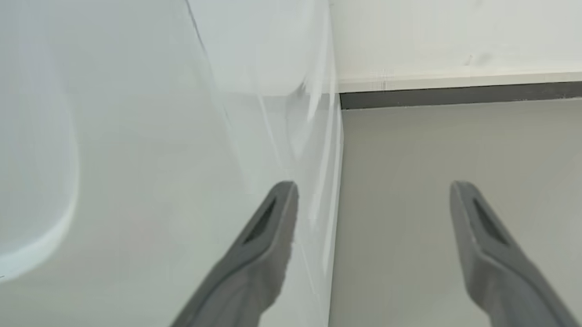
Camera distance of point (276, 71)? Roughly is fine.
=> That's 12 inches.
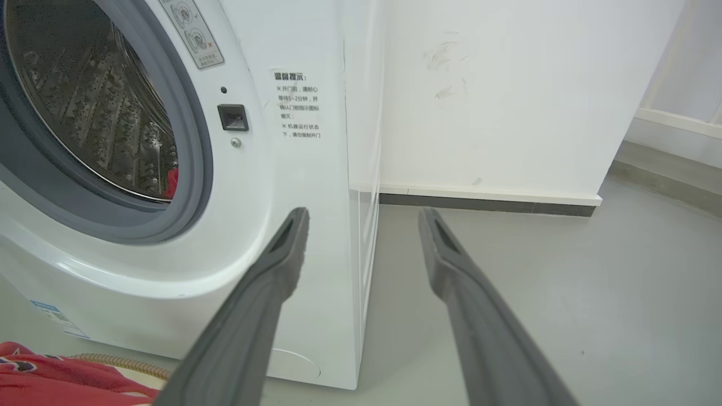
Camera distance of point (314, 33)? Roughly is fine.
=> That's 7 inches.
